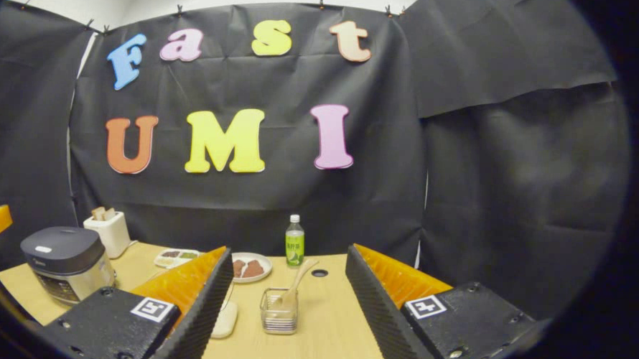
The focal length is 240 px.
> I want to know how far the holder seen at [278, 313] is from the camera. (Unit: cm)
The holder seen at [278, 313] sits about 38.5 centimetres away.
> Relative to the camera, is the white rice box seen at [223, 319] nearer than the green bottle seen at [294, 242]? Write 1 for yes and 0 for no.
1
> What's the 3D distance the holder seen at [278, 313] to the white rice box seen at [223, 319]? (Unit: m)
It's about 0.140 metres.
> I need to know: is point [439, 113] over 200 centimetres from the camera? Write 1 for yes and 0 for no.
0
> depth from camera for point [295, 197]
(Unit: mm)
It's roughly 965 millimetres from the lens.
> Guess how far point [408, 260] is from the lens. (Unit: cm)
It's roughly 106.1 centimetres from the lens.
